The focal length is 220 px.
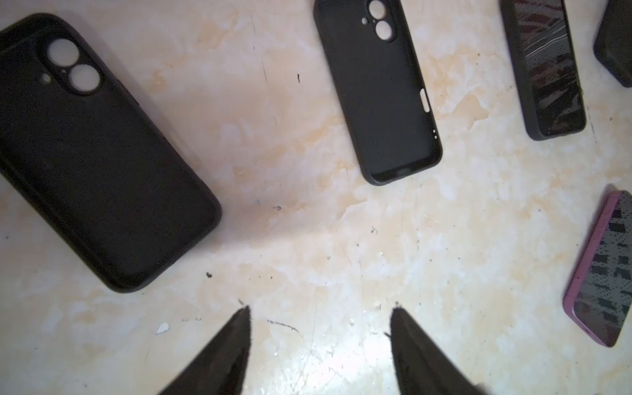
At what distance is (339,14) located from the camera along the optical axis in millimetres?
181

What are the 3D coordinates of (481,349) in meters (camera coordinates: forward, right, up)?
(0.196, 0.141, -0.127)

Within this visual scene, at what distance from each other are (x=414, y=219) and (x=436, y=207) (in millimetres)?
25

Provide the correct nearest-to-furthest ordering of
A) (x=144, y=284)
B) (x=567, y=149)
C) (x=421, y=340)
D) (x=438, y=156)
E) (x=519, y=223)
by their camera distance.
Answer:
(x=421, y=340) < (x=144, y=284) < (x=438, y=156) < (x=519, y=223) < (x=567, y=149)

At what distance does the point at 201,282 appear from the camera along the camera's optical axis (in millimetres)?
147

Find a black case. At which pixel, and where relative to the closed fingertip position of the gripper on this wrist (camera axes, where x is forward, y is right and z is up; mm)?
(99,154), offset (42, -135, 74)

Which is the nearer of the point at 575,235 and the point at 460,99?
the point at 460,99

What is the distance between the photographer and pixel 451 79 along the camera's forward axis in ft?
0.683

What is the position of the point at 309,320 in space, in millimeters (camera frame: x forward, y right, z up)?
(162, -8, -86)

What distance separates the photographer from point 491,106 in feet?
0.714

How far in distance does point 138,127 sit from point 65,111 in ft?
0.128

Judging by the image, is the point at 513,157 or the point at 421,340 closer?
the point at 421,340

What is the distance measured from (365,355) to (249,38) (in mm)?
241

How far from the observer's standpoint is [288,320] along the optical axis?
15.9 cm

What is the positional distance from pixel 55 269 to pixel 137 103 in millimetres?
103

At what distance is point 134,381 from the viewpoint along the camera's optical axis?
0.135 m

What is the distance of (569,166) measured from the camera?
23.8cm

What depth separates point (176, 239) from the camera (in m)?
0.143
